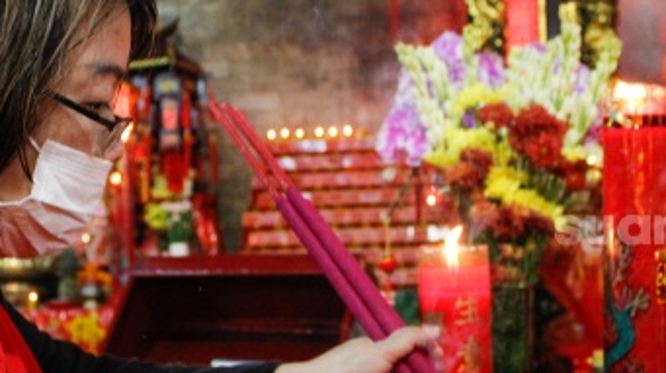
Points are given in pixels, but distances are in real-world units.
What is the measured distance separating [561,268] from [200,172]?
399 centimetres

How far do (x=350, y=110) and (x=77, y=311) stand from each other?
185cm

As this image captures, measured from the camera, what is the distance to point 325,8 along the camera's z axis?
536 cm

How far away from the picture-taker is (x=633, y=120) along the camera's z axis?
1.09m

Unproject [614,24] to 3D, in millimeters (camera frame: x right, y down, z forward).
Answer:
(1239, -716, 4424)

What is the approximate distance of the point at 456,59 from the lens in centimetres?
158

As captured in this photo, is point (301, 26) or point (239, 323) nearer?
point (239, 323)

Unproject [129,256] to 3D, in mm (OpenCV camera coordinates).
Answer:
(-1077, 372, 4960)

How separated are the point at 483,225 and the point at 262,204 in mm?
3713

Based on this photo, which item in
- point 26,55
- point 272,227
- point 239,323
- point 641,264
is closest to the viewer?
point 26,55

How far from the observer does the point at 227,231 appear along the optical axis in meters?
5.49

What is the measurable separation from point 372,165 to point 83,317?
5.50ft

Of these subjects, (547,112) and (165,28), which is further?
(165,28)

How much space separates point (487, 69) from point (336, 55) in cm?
380

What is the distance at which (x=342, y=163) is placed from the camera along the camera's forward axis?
199 inches

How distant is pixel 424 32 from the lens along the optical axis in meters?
5.23

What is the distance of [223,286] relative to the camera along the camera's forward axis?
140 cm

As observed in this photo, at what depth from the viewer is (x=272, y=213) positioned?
4.96m

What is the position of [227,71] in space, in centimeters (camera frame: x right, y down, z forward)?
(-61, -66, 547)

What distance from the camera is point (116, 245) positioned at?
16.5 feet

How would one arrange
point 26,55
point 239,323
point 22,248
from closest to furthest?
1. point 26,55
2. point 22,248
3. point 239,323

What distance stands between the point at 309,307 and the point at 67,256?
381 cm

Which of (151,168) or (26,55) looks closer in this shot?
(26,55)
